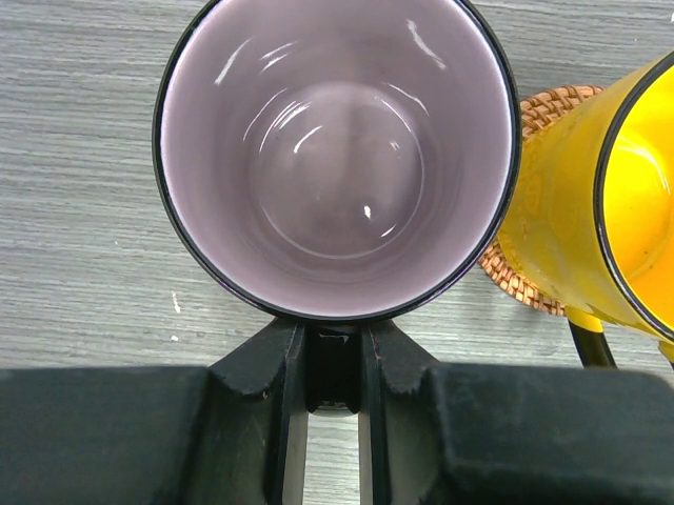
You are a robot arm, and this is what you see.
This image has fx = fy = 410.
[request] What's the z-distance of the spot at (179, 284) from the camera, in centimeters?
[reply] About 19.7 cm
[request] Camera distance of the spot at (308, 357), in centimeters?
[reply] About 11.0 cm
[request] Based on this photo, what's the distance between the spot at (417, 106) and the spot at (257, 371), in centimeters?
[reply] About 9.2 cm
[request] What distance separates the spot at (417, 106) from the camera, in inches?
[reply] About 4.9 in
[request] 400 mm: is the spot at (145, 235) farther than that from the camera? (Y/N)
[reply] N
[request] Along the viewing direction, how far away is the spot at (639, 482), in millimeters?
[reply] About 29 mm
